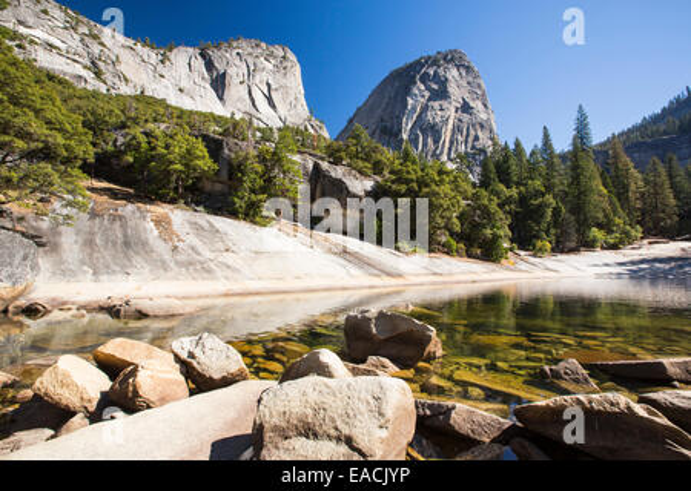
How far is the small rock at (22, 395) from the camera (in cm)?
533.2
